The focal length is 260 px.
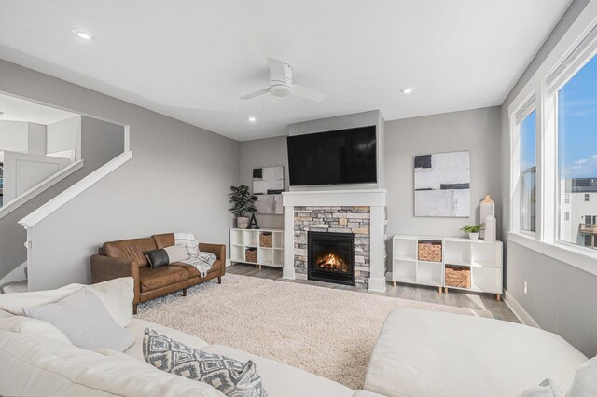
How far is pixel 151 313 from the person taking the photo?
303 cm

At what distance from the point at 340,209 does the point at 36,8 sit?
153 inches

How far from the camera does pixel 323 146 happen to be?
14.3ft

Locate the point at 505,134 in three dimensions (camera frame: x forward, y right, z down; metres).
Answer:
(3.62, 2.86, -0.88)

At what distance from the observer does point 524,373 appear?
1.24 m

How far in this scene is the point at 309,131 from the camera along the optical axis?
15.1 ft

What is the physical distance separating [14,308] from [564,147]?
381 cm

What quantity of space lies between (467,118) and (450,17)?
245 cm

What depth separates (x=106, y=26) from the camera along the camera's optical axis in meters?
2.15

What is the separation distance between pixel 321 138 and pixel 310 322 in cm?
283

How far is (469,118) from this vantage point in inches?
158

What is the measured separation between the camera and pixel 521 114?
3.09 m

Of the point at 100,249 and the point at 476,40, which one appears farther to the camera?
the point at 100,249

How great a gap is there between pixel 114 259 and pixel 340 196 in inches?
125

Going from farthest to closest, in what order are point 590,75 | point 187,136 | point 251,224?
point 251,224, point 187,136, point 590,75

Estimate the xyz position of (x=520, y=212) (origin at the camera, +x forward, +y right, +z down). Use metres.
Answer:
(3.29, 2.78, 0.17)

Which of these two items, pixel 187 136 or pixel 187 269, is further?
pixel 187 136

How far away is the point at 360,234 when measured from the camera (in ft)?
13.6

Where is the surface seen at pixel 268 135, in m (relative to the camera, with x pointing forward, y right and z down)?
(5.58, -0.65, -1.34)

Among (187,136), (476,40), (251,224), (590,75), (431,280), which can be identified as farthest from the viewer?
(251,224)

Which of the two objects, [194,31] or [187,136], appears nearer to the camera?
[194,31]

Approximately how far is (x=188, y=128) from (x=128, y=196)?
166cm

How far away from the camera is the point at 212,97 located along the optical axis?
141 inches
